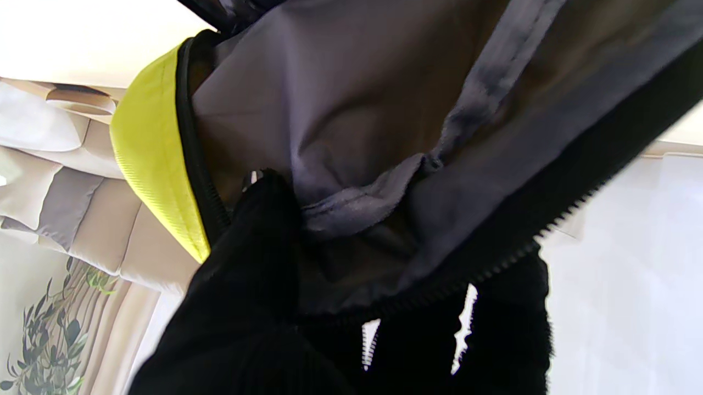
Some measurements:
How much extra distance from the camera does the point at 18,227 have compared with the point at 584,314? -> 33.7cm
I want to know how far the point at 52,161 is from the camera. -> 77.9cm
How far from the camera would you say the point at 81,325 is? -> 61.6cm
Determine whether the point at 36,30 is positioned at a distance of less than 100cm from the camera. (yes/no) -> Yes
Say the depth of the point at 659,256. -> 42.3cm
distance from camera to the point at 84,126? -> 78.2cm
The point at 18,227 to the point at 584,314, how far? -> 123.8cm
